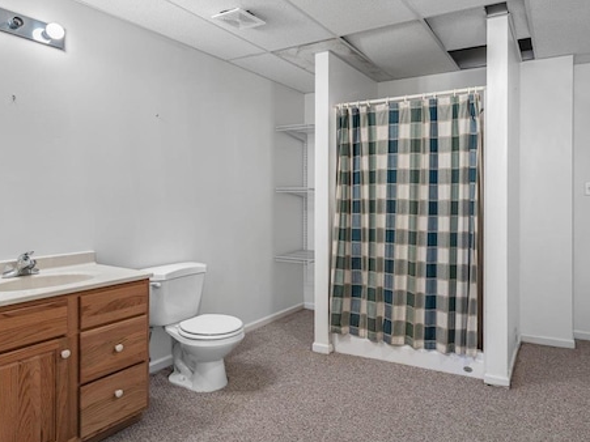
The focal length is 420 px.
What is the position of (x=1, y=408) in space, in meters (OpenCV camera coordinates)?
(-1.11, 0.72, 1.79)

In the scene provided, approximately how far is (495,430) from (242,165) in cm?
260

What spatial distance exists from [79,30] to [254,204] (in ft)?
5.91

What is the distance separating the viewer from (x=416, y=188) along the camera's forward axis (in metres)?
2.82

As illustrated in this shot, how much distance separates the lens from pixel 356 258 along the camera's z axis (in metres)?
3.09

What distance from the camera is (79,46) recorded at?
8.20 ft

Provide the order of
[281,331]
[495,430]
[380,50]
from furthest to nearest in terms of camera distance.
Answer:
[281,331], [380,50], [495,430]

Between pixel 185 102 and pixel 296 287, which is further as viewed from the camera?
pixel 296 287

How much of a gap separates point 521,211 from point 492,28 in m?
1.52

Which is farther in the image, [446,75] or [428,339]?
[446,75]

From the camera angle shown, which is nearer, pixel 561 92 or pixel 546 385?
pixel 546 385

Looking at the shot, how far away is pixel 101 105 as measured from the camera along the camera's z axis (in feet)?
8.62

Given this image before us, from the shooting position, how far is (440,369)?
2803 millimetres

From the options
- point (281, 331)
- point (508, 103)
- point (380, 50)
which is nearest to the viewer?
point (508, 103)

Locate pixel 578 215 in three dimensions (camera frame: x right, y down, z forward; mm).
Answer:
(2297, -47, 3209)

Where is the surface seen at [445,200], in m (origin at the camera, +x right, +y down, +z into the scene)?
(0.99, -0.14, 2.70)

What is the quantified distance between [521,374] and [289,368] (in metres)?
1.53

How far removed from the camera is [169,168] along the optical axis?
3029 mm

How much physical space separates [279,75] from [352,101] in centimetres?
73

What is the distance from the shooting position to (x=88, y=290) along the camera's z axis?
2.05 metres

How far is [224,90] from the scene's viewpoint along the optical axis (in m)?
3.41

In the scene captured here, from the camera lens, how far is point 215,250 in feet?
11.2

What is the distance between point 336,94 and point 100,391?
240 cm
